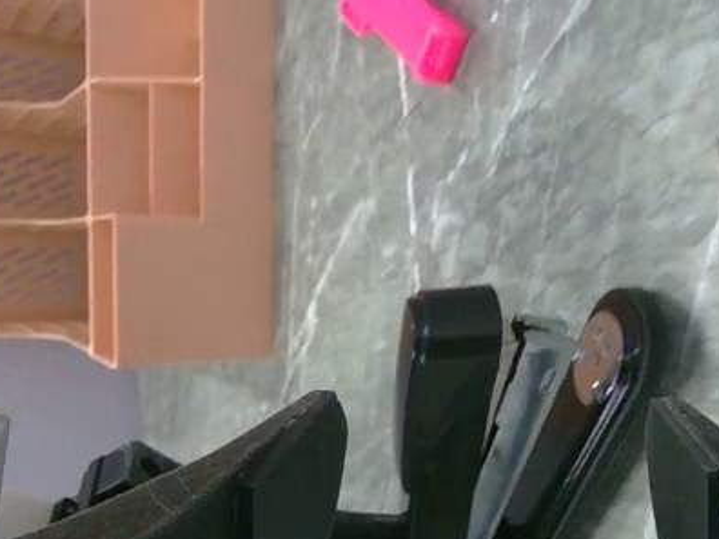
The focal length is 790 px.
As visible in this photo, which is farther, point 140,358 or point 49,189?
point 49,189

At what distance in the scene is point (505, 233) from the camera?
0.30 metres

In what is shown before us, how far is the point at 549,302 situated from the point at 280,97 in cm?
26.7

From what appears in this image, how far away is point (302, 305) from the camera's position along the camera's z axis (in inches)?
18.20

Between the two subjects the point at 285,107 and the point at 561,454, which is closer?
the point at 561,454

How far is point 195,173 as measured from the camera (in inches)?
19.92

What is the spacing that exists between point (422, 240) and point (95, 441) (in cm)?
53.7

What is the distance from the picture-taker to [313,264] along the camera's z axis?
44.9cm

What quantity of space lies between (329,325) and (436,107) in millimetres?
143

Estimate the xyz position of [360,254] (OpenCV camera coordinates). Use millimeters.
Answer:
(2, -7, 400)

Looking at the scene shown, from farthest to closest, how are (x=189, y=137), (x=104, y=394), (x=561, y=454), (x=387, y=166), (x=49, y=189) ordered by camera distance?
1. (x=104, y=394)
2. (x=49, y=189)
3. (x=189, y=137)
4. (x=387, y=166)
5. (x=561, y=454)

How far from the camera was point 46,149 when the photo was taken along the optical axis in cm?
73.6

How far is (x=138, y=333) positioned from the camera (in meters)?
0.47

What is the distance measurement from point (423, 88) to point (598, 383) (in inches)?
6.76

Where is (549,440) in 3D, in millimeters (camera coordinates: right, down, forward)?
(60, 54, 243)

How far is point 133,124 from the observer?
0.52 meters

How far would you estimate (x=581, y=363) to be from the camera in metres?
0.23

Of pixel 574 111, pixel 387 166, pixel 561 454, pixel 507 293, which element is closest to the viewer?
pixel 561 454

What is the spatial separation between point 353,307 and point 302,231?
73 millimetres

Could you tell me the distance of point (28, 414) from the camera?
0.76 metres

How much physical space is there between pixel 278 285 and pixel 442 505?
0.872 feet

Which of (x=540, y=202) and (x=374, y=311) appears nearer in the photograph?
(x=540, y=202)

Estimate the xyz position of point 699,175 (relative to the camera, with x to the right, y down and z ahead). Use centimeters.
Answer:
(9.8, -2.8, 21.5)
